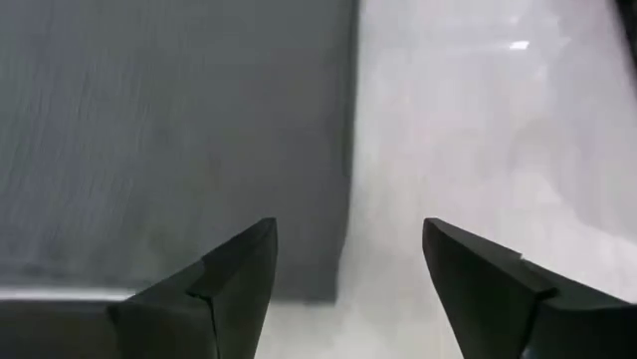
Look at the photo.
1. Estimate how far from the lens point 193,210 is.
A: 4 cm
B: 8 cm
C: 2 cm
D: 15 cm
D: 15 cm
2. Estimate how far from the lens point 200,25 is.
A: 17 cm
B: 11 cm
A: 17 cm
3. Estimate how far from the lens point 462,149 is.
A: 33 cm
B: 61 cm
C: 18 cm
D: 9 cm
C: 18 cm
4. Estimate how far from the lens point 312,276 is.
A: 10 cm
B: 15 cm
B: 15 cm
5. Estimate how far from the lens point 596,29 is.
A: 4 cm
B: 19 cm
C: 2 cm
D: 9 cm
B: 19 cm
